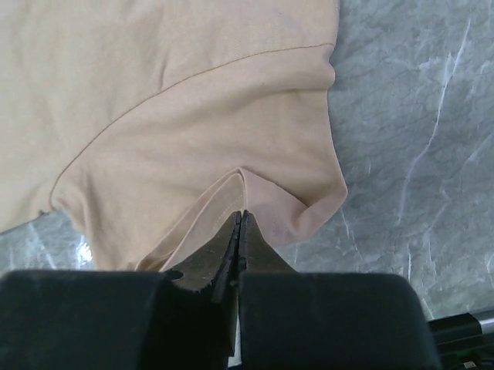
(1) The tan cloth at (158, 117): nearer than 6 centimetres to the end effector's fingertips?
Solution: no
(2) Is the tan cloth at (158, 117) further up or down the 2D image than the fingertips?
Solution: up
